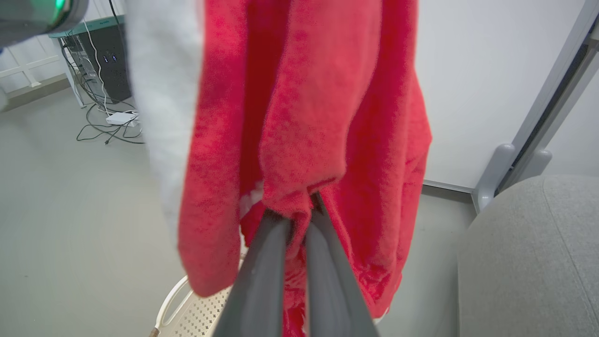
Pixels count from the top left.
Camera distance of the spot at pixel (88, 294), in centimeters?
I'd estimate 55.8 cm.

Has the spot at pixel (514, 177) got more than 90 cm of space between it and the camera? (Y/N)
N

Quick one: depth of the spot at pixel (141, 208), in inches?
30.5 in.

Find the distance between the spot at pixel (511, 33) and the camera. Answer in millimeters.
425 mm or so.

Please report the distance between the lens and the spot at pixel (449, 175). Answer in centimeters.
Approximately 66.1 cm.

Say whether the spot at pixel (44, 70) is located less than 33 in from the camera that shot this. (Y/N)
N

